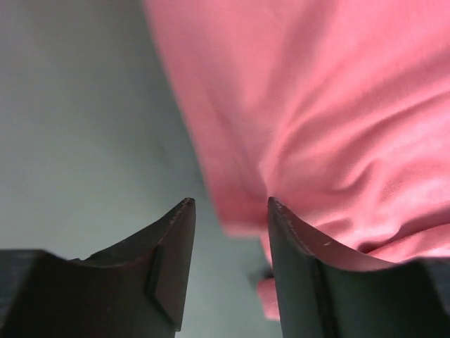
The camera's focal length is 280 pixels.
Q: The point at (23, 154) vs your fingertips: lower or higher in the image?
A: higher
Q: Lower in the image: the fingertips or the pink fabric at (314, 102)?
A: the fingertips
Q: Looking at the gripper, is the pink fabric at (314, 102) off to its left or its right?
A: right
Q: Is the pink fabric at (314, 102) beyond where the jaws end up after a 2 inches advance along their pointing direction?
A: no
